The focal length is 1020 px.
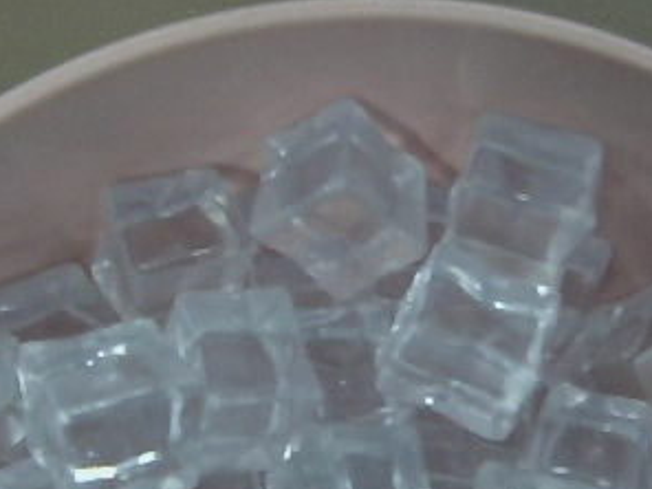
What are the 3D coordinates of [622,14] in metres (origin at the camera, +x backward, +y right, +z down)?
(-0.254, 0.074, -0.057)

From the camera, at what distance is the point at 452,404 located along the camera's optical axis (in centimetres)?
16.8

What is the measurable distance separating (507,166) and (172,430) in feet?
0.23

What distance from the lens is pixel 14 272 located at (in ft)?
0.54

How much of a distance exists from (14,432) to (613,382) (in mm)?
100

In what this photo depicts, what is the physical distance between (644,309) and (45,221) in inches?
4.05

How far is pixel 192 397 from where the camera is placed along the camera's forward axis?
16.2 cm

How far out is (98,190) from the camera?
0.16 metres

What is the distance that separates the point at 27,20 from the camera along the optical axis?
0.25 metres

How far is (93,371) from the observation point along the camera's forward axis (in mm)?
160

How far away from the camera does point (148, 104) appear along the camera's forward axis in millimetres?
156

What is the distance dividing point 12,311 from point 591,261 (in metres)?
0.10

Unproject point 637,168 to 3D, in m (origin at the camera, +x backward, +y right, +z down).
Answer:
(-0.171, 0.053, -0.013)

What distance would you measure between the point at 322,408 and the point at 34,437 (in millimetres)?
45

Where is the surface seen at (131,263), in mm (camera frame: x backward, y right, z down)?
(-167, -31, 3)

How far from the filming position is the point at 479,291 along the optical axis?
0.557ft

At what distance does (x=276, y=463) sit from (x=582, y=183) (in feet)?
0.22

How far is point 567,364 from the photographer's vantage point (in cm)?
17.6
